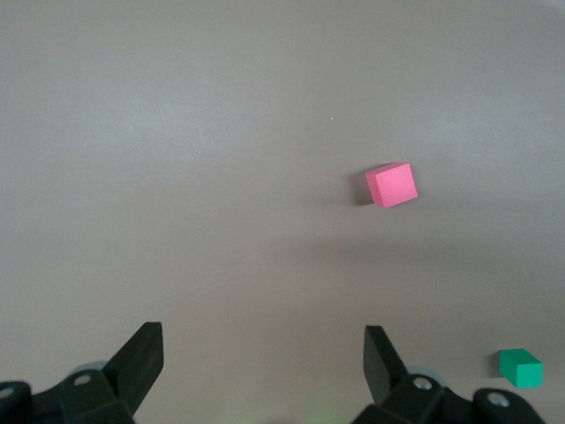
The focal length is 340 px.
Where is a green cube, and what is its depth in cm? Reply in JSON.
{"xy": [520, 367], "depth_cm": 64.2}
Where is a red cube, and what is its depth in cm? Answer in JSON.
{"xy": [390, 185], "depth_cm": 56.5}
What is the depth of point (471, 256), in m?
0.654
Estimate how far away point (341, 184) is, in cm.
62.3
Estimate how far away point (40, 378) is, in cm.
67.1
